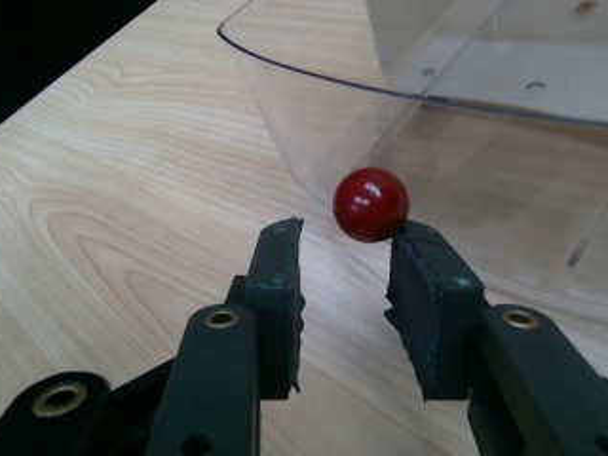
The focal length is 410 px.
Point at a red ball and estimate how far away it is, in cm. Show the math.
Position in the image: (371, 196)
Edge pixels: (345, 231), (397, 178)
Size in the image = √((397 − 345)² + (231 − 178)²) = 74 px
Real size ≈ 1.6 cm
Distance = focal length × real size ÷ size in the image = 410 × 1.6 ÷ 74 = 8.9 cm
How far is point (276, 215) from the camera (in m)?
0.181
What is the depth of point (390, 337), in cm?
13.3
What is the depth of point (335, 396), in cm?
12.7
